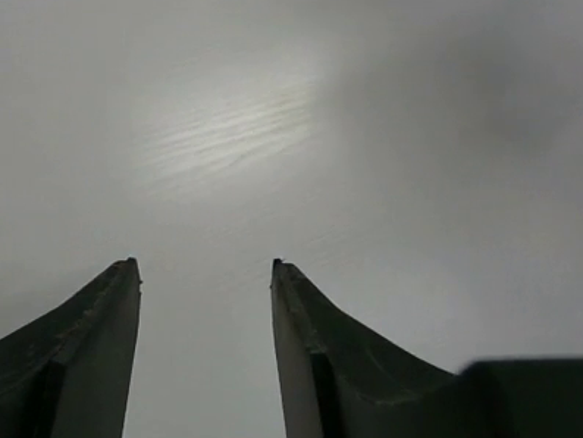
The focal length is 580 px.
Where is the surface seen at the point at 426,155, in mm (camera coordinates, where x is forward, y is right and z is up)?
(406, 92, 44)

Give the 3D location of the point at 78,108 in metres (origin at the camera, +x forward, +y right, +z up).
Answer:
(0.323, -0.124, 0.065)

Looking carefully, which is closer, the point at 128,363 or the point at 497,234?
the point at 128,363

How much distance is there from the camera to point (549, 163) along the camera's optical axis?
0.444 m

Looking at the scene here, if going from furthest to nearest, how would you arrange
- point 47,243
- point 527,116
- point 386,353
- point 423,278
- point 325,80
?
point 527,116 → point 423,278 → point 325,80 → point 47,243 → point 386,353

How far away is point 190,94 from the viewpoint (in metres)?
0.346

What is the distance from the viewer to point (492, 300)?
0.430m

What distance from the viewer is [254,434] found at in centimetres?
37.0

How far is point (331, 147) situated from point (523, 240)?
165 mm

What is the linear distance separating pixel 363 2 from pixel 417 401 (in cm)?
37.8

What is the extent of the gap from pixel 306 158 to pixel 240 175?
4.6cm

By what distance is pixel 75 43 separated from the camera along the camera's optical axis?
1.052ft

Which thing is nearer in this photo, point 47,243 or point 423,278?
point 47,243

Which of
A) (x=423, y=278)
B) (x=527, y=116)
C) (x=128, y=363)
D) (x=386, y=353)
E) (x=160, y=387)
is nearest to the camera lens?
(x=386, y=353)

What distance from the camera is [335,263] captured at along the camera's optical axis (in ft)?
1.263

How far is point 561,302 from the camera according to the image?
0.452 meters

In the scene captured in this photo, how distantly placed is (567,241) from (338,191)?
0.626 feet

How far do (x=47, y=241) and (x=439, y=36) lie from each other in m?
0.293

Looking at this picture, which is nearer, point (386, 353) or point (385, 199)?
point (386, 353)

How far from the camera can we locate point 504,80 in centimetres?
42.7

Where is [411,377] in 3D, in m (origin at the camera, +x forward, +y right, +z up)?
(0.077, 0.015, -0.020)

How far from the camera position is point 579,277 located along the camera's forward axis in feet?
1.500

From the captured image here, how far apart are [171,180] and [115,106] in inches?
2.15
